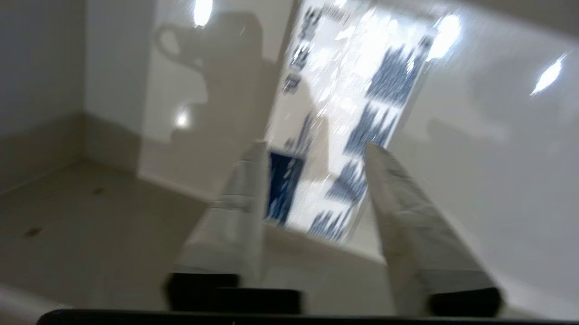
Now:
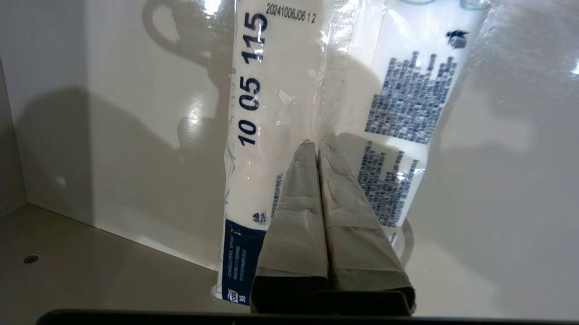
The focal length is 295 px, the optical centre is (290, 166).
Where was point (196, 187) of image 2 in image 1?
[222, 138]
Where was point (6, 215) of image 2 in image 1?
[72, 162]
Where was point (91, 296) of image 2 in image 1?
[145, 215]
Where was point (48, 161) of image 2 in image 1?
[107, 121]
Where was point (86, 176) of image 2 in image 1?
[137, 132]
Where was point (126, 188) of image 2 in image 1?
[168, 140]
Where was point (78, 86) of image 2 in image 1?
[139, 62]
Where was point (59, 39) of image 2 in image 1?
[130, 28]
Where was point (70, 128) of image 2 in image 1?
[129, 94]
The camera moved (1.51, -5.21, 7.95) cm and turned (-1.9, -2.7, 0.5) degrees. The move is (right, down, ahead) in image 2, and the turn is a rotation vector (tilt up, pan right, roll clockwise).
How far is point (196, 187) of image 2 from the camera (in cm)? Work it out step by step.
Match in image 1: (222, 138)
Lens distortion: small
Without the rotation = (222, 138) rotated by (1.9, 2.7, -0.5) degrees = (236, 129)
Parallax in y = 129 - 187 = -58 px
Pixels from centre = 129 - 166 = -37 px
Depth = (focal length * move down - pixels from centre * move ahead) / parallax = (295 * (-5.21) - (-37) * 7.95) / (-58) = (-1536.95 - (-294.15)) / (-58) = -1242.8 / (-58) = 21.4 cm
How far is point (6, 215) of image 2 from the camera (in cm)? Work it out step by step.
Match in image 1: (72, 162)
Lens distortion: small
Without the rotation = (72, 162) rotated by (1.9, 2.7, -0.5) degrees = (93, 154)
Parallax in x = 93 - 6 = 87 px
Pixels from centre = 93 - 290 = -197 px
Depth = (focal length * move right - pixels from centre * move ahead) / parallax = (295 * 1.51 - (-197) * 7.95) / 87 = (445.45 - (-1566.15)) / 87 = 2011.6 / 87 = 23.1 cm
